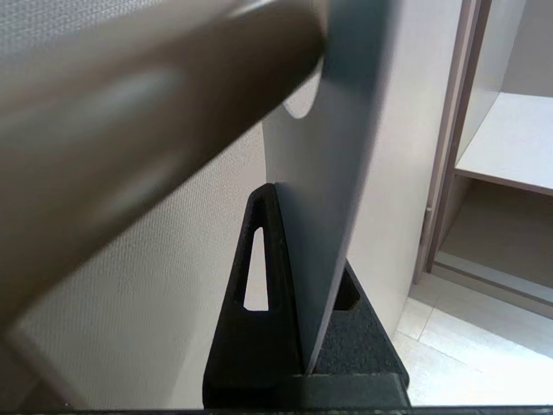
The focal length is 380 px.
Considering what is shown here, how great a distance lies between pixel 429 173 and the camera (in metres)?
0.884

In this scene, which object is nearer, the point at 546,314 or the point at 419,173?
the point at 419,173

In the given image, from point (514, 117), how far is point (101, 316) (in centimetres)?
122.3

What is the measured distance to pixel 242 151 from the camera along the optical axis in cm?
25.5

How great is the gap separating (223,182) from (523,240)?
1234 mm

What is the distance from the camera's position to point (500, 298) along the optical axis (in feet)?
3.631

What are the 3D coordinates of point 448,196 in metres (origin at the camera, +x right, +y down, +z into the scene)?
(0.444, -0.028, 1.010)

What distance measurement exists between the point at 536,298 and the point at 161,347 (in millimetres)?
1139

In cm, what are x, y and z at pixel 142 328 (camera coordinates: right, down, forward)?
(-8.0, 7.2, 21.9)

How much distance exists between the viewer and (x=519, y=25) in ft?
3.689

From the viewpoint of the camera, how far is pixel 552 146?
0.999 meters

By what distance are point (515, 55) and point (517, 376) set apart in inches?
35.25

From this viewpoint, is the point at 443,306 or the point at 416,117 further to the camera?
the point at 443,306

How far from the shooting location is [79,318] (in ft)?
0.589

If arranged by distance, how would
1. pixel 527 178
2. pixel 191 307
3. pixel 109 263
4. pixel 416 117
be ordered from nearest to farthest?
1. pixel 109 263
2. pixel 191 307
3. pixel 416 117
4. pixel 527 178

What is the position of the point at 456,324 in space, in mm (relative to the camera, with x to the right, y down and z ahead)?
(494, 323, 1069)

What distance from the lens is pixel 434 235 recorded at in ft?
3.564

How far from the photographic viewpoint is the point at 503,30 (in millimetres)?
953

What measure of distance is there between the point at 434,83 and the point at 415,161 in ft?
0.456

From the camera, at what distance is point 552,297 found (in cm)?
105.6

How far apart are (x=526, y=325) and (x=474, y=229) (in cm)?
30.9

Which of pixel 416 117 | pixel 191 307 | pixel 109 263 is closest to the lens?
pixel 109 263

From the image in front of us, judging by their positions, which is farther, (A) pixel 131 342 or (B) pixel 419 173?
(B) pixel 419 173
